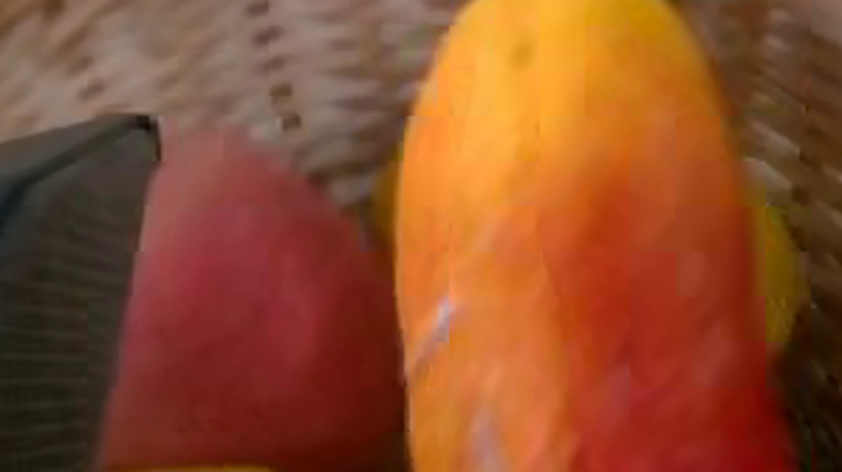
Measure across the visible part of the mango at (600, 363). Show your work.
Physical span ≈ 4.6 cm
Edge pixels: (408, 389), (764, 342)
Span in the image = √((764 - 408)² + (389 - 342)²) = 359 px
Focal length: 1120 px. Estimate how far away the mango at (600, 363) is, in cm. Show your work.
Depth = focal length × physical span / span in the image = 1120 × 4.6 / 359 = 14.4 cm
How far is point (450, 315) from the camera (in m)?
0.142
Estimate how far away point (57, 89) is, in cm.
20.0
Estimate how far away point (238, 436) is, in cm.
17.2
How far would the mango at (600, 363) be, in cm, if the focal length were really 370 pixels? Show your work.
Depth = focal length × physical span / span in the image = 370 × 4.6 / 359 = 4.7 cm
